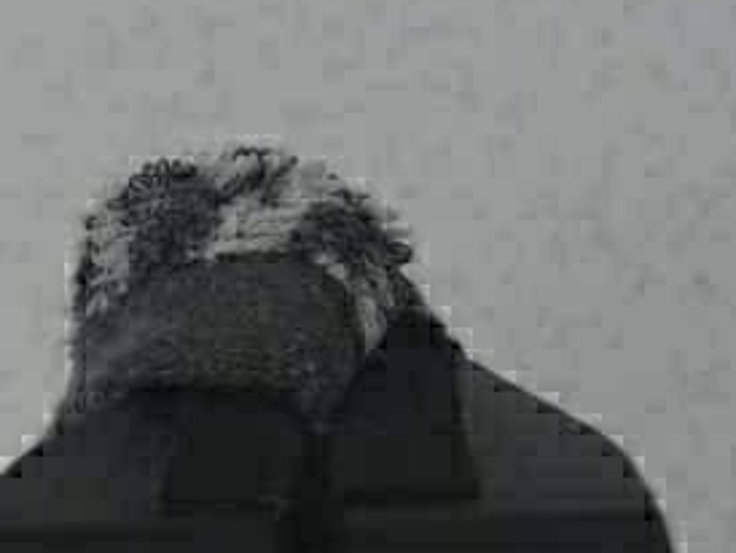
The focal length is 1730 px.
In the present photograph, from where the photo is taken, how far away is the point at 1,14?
39.5 centimetres

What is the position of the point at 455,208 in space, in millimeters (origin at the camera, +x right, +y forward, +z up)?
(15, 298, 12)

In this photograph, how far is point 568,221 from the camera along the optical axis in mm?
285

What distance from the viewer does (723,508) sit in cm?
24.4

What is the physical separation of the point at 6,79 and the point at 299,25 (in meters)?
0.076

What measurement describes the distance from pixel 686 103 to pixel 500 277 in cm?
4.3

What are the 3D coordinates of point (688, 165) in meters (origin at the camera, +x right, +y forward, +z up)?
(0.052, 0.279, 0.018)

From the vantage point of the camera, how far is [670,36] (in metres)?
0.297

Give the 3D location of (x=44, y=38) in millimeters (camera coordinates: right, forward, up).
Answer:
(-72, 382, 53)

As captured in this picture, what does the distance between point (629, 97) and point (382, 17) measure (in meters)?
0.061

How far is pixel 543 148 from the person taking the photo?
0.972 feet

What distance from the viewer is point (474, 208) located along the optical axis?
29.6 centimetres

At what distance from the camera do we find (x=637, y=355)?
264 mm

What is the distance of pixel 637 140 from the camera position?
0.287 meters

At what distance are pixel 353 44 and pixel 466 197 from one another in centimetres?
5.1

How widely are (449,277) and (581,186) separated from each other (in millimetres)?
27

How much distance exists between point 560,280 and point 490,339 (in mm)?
15

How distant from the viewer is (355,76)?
1.075ft
